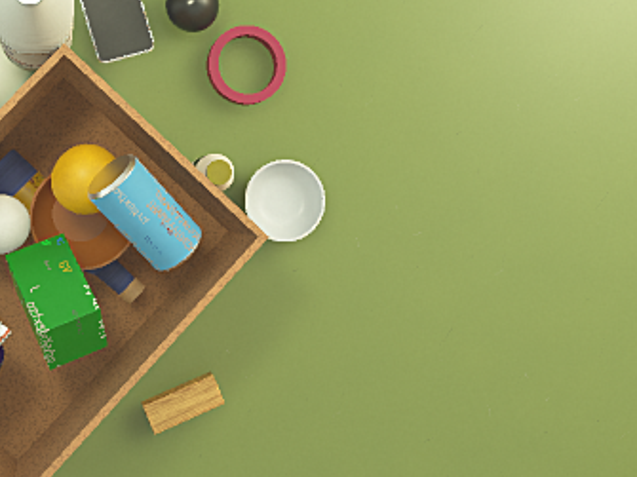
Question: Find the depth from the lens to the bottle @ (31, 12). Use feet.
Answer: I'd estimate 3.4 ft.

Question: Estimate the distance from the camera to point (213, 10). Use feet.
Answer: It's roughly 4.3 ft from the lens.

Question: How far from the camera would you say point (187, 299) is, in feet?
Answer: It's about 4.0 ft away.

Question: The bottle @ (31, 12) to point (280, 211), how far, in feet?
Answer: Roughly 1.5 ft in a straight line.

